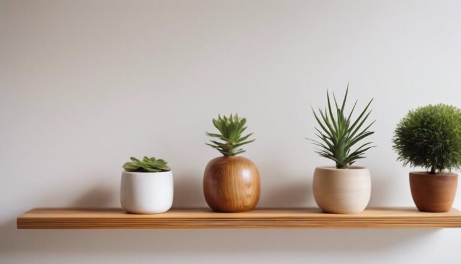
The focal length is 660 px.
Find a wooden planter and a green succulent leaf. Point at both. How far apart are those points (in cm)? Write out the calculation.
Wooden planter: pixel (231, 184), depth ≈ 121.7 cm
Green succulent leaf: pixel (341, 132), depth ≈ 123.8 cm
Gap in the image plane ≈ 22.8 cm
Depth gap = 123.8 − 121.7 = 2.1 cm
Straight-line distance = √(gap in the image plane² + depth gap²) = √(22.8² + 2.1²) = 22.9 cm
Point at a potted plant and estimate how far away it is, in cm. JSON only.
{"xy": [340, 151], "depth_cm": 123.9}
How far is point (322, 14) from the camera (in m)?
1.332
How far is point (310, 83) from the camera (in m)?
1.326
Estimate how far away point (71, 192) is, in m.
1.309
